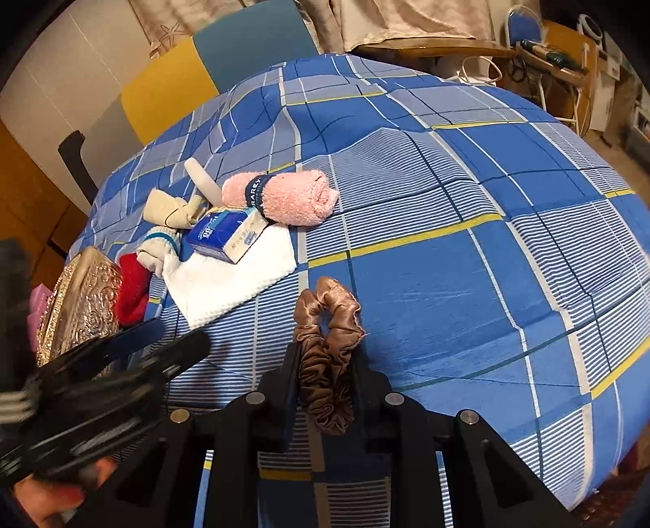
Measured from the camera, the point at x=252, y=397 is 7.7 centimetres away.
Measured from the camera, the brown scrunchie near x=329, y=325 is 12.0 centimetres away.
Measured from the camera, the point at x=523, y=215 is 15.3 centimetres away.
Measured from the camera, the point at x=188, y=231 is 28.4 centimetres away.
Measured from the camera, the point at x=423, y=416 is 6.6 centimetres away.
